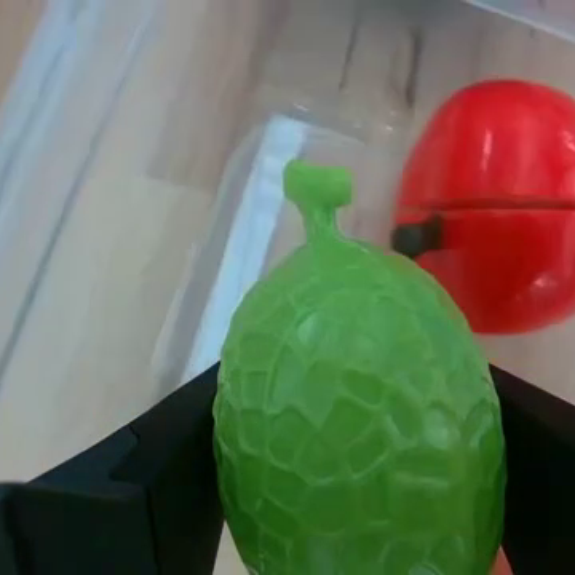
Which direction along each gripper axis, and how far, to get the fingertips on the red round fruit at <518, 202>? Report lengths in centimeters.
In the end effector's own frame, reaching the red round fruit at <518, 202> takes a move of 3.6 cm right, 3.6 cm up and 1.1 cm forward.
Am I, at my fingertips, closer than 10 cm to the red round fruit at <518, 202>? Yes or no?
yes
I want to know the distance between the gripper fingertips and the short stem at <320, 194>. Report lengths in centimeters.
The gap from the gripper tips to the short stem at <320, 194> is around 4.0 cm.
